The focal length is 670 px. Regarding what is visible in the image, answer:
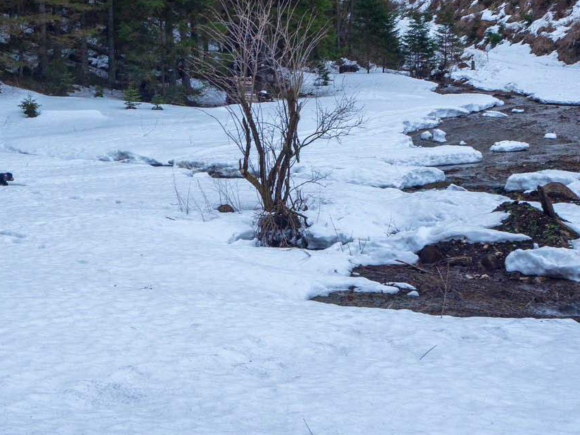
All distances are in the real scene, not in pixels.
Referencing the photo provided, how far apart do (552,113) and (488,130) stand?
465 centimetres

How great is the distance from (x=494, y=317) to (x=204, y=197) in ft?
20.7

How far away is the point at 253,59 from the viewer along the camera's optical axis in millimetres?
9236

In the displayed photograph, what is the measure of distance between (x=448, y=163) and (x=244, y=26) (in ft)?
25.8

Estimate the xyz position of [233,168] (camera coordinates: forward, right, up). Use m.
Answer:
(15.99, -1.40, 1.17)

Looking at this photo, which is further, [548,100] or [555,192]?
[548,100]

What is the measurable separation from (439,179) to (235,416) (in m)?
10.9

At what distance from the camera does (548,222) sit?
10383mm

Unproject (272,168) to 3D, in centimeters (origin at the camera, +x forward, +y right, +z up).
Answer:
(1006, -30, 74)

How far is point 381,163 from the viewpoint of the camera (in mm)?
16059

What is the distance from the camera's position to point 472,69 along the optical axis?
3804 cm

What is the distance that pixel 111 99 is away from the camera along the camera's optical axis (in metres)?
28.3

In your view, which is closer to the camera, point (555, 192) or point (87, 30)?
point (555, 192)

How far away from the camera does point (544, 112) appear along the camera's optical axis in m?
25.4

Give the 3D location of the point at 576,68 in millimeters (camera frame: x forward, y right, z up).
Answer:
(34628, 13672, 7284)

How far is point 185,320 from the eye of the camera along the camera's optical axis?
6515 millimetres

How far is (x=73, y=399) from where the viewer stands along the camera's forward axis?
4.66 m

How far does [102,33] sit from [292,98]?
23543 mm

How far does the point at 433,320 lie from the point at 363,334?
0.92 metres

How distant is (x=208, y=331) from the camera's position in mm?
6224
